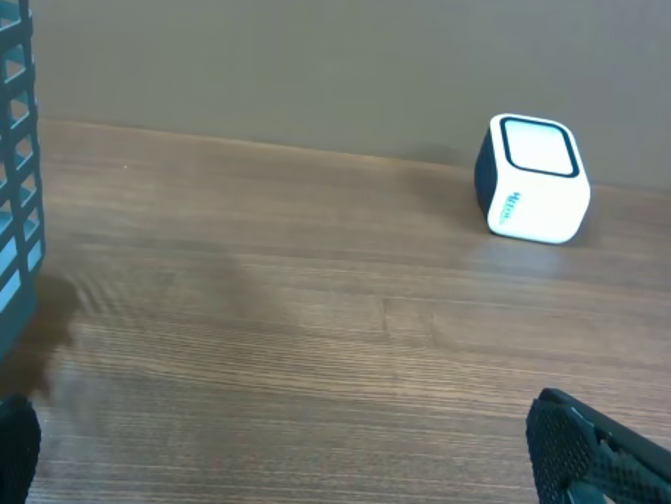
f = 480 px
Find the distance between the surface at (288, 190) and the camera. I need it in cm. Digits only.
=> 50.4
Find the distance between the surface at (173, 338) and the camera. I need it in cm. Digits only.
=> 31.0
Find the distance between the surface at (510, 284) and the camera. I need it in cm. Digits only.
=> 42.9
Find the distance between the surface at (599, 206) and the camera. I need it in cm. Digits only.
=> 59.2
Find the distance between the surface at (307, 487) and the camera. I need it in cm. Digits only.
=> 24.5
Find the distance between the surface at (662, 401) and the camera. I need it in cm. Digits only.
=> 34.4
